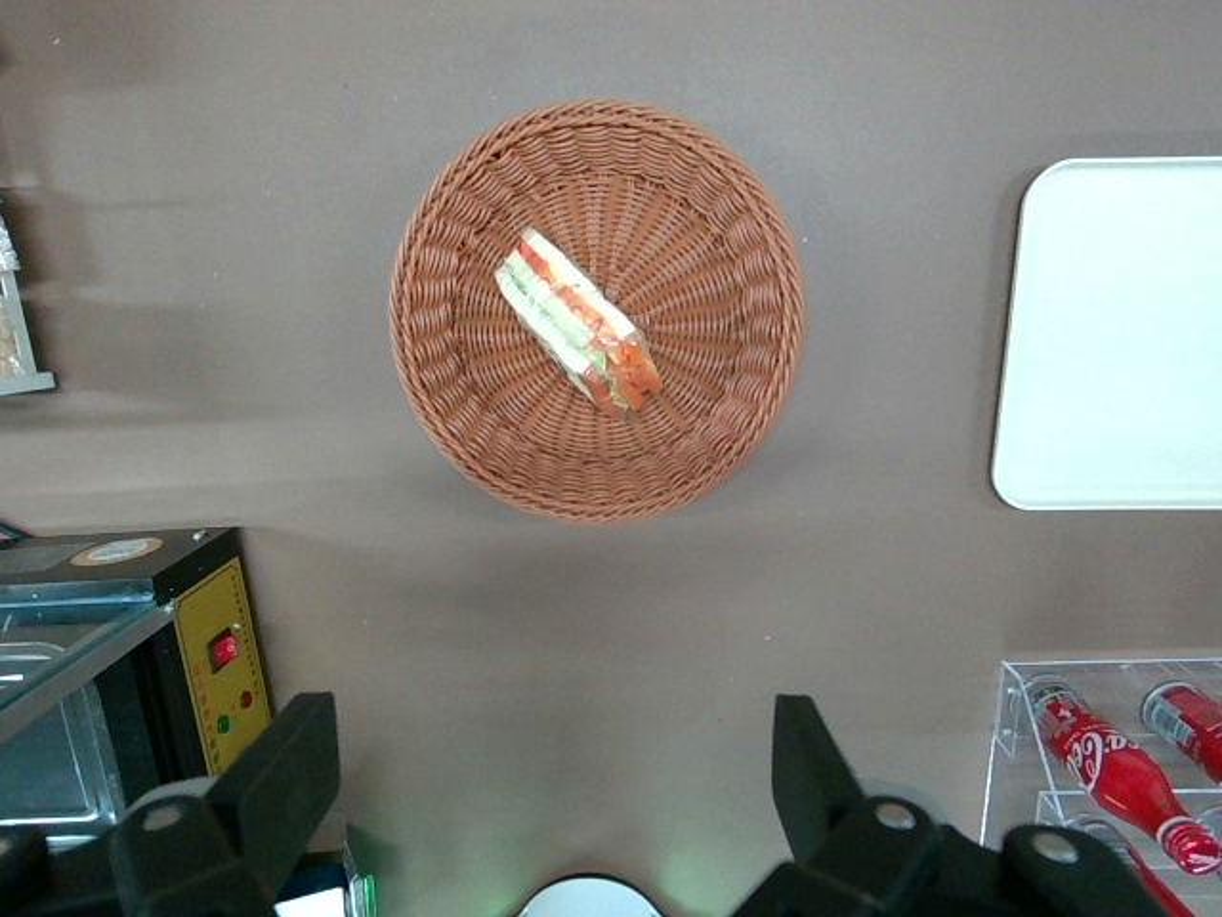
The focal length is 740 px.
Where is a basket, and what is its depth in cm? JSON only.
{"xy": [459, 383], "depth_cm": 57.1}
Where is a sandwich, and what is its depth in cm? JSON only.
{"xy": [579, 321], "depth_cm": 46.8}
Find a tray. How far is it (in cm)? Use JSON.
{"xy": [1117, 337], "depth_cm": 56.7}
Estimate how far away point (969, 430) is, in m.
0.59
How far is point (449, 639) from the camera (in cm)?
64.5
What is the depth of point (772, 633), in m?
0.64
